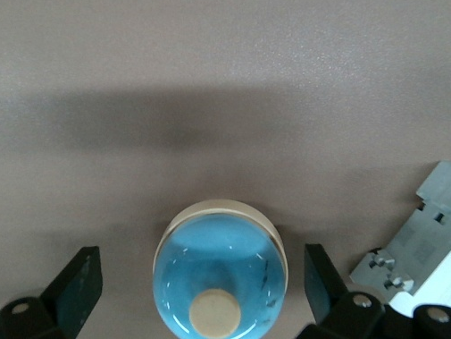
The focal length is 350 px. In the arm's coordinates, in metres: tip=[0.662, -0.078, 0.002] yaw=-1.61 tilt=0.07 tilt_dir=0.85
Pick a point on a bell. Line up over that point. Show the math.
Bell: at (221, 276)
Going straight down, the gripper lands at: (202, 251)
Gap right in the image ~ 0.010 m
Gap up in the image ~ 0.002 m
Image right, in the arm's axes = (cos(yaw), sin(yaw)) = (cos(-1.61), sin(-1.61)) = (-0.039, -0.999)
Image up, in the arm's axes = (-sin(yaw), cos(yaw)) = (0.999, -0.039)
Move = gap right * image right + gap up * image up = 0.010 * (-0.039, -0.999) + 0.002 * (0.999, -0.039) = (0.002, -0.010) m
Target = tip + move = (0.662, -0.078) + (0.002, -0.010) = (0.664, -0.088) m
Distance to move = sqrt(0.002**2 + (-0.010)**2) = 0.010 m
Lined up before the move (within 0.02 m)? 0.010 < 0.02, so yes
